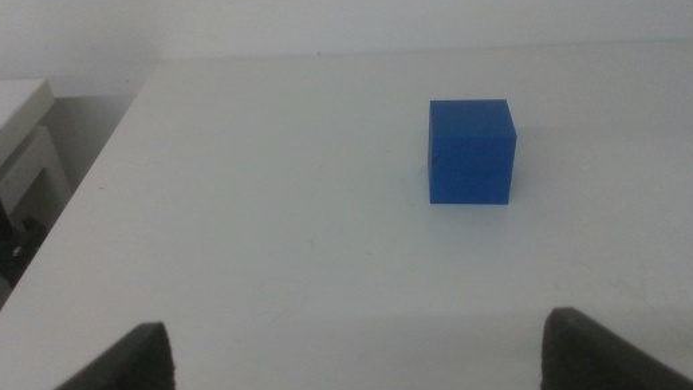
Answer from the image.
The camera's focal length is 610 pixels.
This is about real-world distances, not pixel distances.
1. Pixel (x=444, y=283) to pixel (x=275, y=318), how far? Round it. Don't use digits.
Nine centimetres.
2. Tell me if pixel (x=444, y=283) is farther away than pixel (x=22, y=136). Return a boolean.
False
3. Estimate, in the real 3D scene, the distance from pixel (x=192, y=216) to pixel (x=650, y=224). Round it. Don't use digits.
Twenty-eight centimetres.
4. Report the depth value at pixel (x=12, y=193). Round it. Don't use digits.
Fifty-two centimetres.
5. When you look at this photo, can you tell me which of the two, pixel (x=220, y=113) or pixel (x=192, y=216), is positioned farther away from the camera that took it?
Pixel (x=220, y=113).
